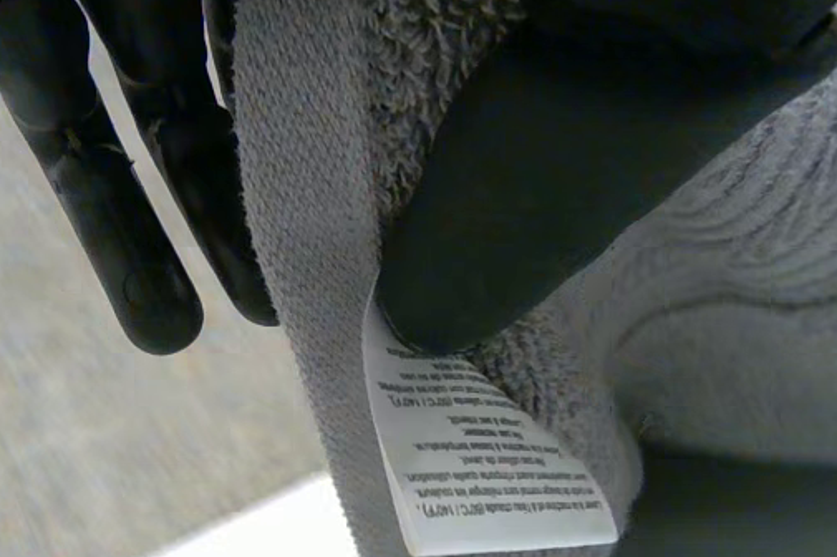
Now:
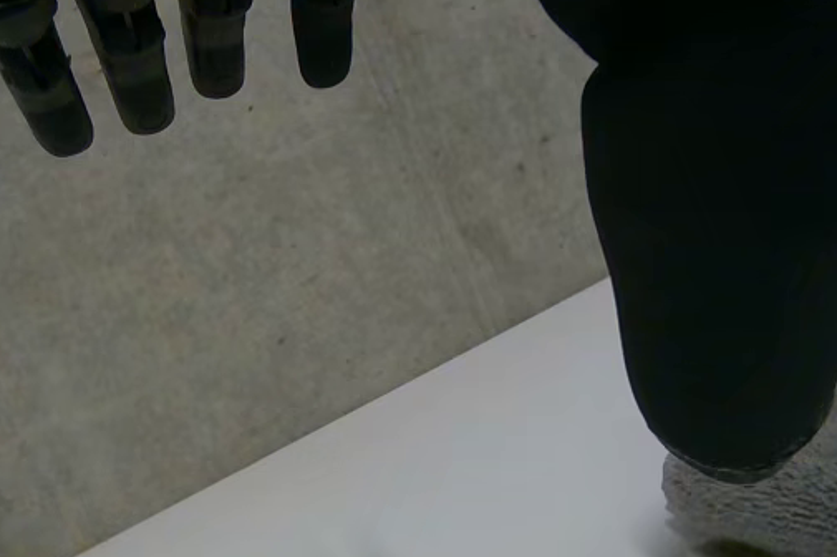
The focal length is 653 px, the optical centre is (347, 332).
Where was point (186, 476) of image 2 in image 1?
[196, 509]
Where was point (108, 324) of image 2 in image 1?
[118, 331]
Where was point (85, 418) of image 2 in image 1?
[86, 438]
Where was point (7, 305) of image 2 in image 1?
[6, 306]
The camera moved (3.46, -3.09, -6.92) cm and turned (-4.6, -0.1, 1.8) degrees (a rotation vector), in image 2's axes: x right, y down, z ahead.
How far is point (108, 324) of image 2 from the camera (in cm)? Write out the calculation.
Same point in image 1: (118, 331)
Lens distortion: small
With the camera's turn undone = (118, 331) rotated by (4.6, 0.1, -1.8) degrees = (118, 286)
Parallax in y = 286 - 324 = -38 px
Pixels from centre = 286 - 332 = -46 px
Depth = (focal length * move down - pixels from centre * move ahead) / parallax = (653 * (-3.09) - (-46) * (-6.92)) / (-38) = (-2017.77 - 318.32) / (-38) = -2336.09 / (-38) = 61.5 cm
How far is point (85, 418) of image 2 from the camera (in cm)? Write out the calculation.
Same point in image 1: (86, 438)
Lens distortion: small
With the camera's turn undone = (86, 438) rotated by (4.6, 0.1, -1.8) degrees = (93, 393)
Parallax in y = 393 - 418 = -25 px
Pixels from centre = 393 - 332 = 61 px
Depth = (focal length * move down - pixels from centre * move ahead) / parallax = (653 * (-3.09) - 61 * (-6.92)) / (-25) = (-2017.77 - (-422.12)) / (-25) = -1595.65 / (-25) = 63.8 cm
